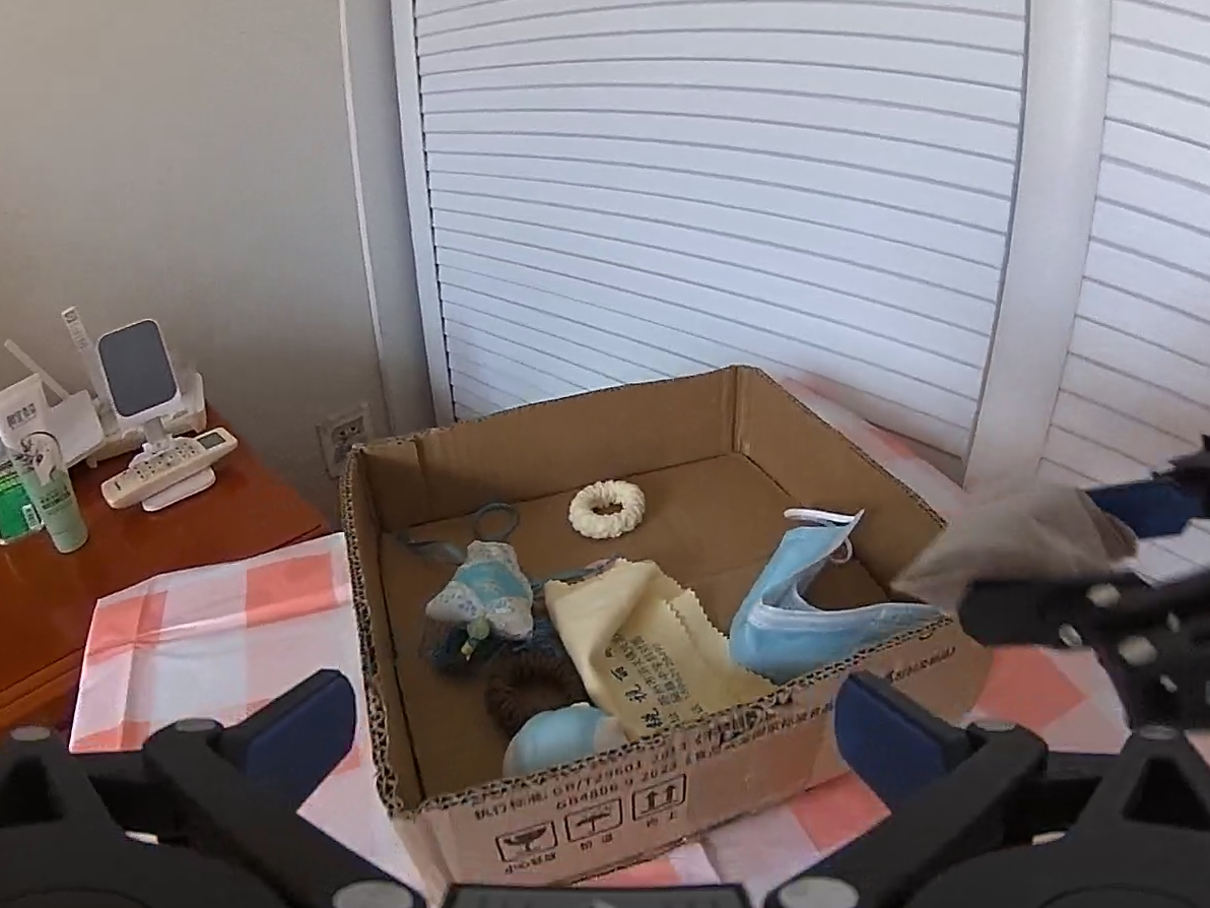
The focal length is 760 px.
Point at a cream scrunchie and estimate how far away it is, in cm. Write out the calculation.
Pixel: (606, 509)
Edge pixels: (568, 510), (645, 510)
Apparent size = 645 - 568 = 77 px
Physical size ≈ 4.3 cm
Distance = focal length * physical size / apparent size = 760 * 4.3 / 77 = 42.4 cm
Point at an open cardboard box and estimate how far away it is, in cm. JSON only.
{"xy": [675, 807], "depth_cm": 25.8}
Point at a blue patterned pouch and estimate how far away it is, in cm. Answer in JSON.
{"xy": [483, 595], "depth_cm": 33.7}
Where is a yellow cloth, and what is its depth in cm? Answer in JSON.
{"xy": [655, 644], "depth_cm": 34.2}
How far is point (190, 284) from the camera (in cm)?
79.6
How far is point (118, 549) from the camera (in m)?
0.548
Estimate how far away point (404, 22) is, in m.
0.776
